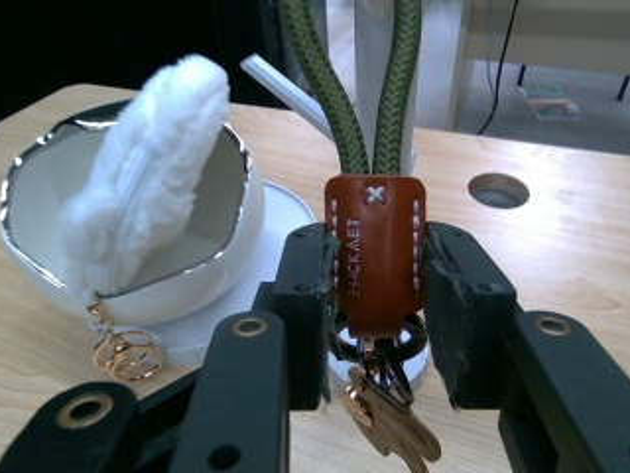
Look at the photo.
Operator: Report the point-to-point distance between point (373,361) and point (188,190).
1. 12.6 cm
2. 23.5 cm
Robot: 1
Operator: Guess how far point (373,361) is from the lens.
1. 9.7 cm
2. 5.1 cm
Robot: 1
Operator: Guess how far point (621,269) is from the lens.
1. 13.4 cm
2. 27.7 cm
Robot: 2
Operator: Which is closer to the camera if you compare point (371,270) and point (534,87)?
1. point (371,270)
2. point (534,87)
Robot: 1
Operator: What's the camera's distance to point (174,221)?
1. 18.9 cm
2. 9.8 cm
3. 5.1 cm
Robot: 1
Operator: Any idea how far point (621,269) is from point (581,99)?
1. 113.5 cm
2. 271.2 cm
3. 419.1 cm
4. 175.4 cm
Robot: 4
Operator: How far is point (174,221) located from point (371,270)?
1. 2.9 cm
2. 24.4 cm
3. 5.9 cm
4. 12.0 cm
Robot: 4
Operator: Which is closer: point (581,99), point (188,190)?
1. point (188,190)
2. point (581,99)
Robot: 1
